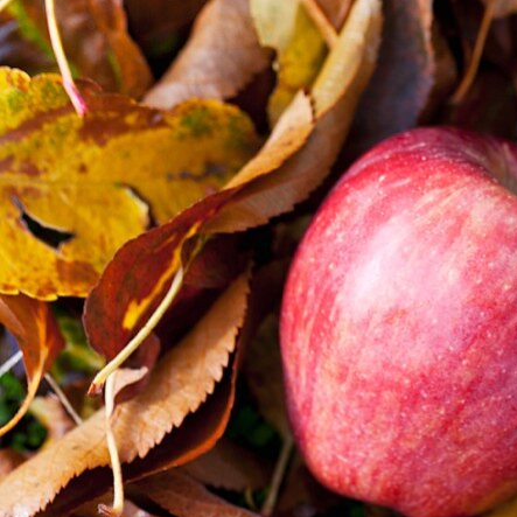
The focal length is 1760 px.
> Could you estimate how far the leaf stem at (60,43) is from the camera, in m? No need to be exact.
0.34 metres
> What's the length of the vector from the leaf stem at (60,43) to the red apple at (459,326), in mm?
97 millimetres
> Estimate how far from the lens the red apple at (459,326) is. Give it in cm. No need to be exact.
32 centimetres
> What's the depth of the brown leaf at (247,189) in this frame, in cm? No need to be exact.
35 centimetres
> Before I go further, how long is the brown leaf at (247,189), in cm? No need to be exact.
9 centimetres
